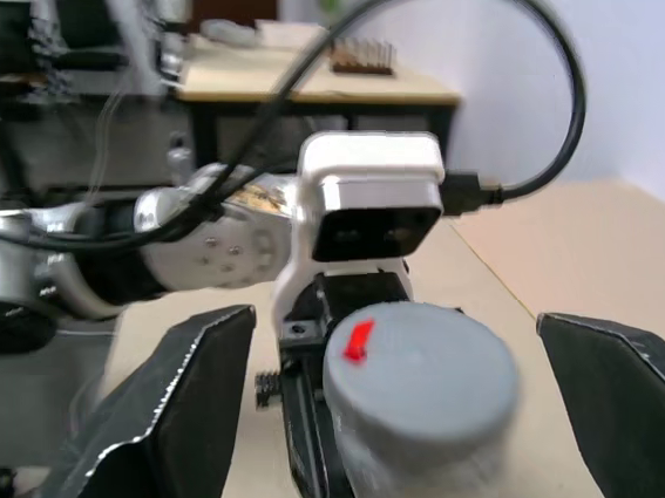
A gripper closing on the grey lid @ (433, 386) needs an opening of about 0.044 meters.
